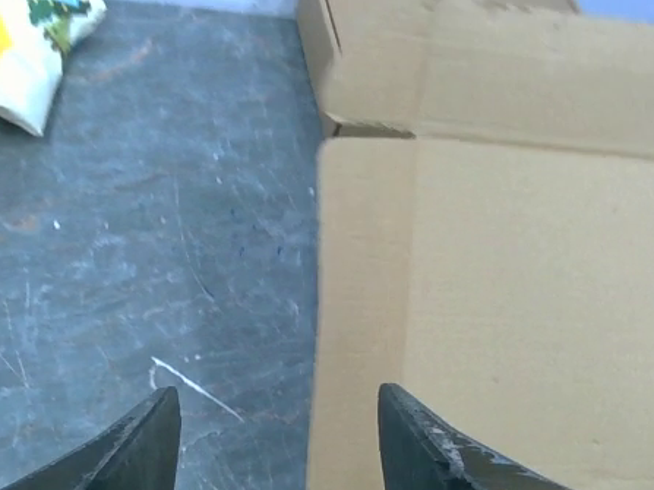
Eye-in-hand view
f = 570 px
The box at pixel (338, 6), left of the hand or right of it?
Right!
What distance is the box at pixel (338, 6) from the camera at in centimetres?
I'd say 46.6 centimetres.
